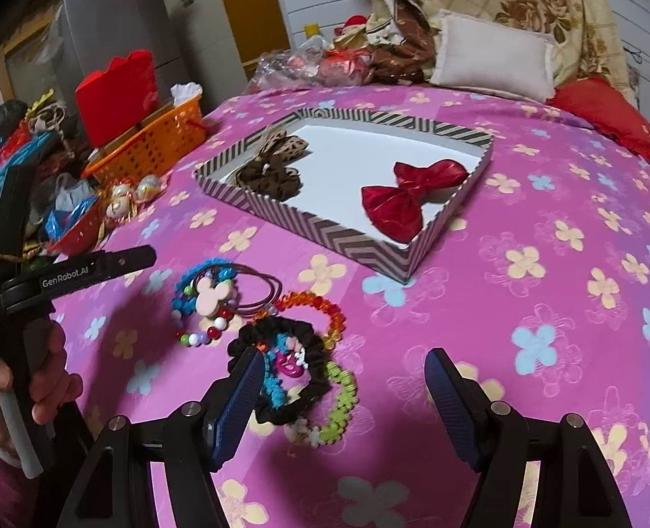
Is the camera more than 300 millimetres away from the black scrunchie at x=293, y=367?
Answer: No
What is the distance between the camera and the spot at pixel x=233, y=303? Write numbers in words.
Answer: Two hundred twelve millimetres
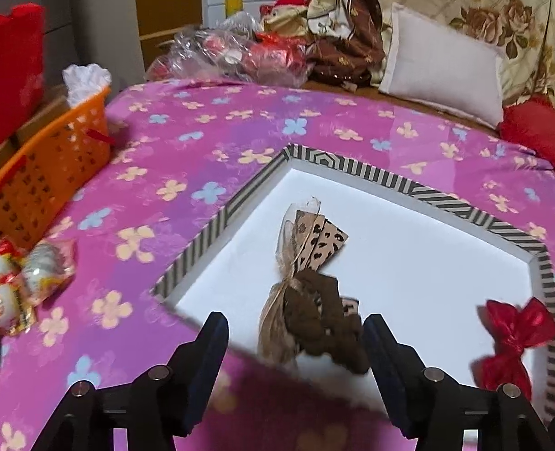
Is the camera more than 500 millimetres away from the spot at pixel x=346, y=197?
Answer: No
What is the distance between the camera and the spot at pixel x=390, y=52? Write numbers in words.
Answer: Six hundred ninety-nine millimetres
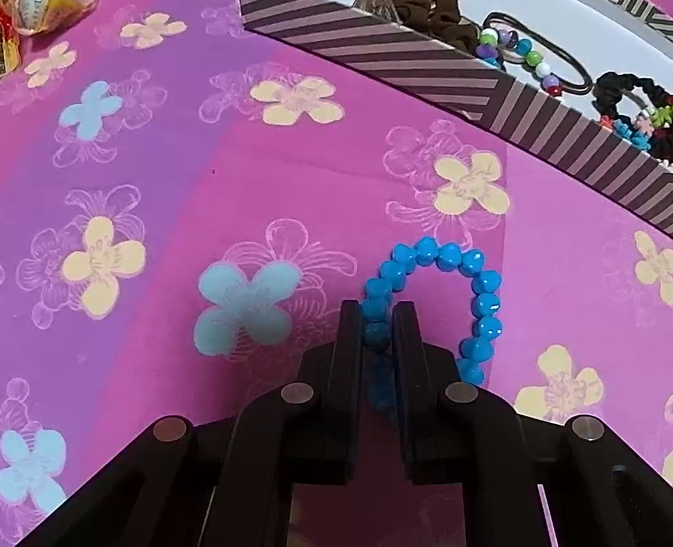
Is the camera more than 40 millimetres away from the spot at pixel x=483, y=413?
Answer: Yes
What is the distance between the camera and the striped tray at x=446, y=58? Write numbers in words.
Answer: One hundred fifty-eight millimetres
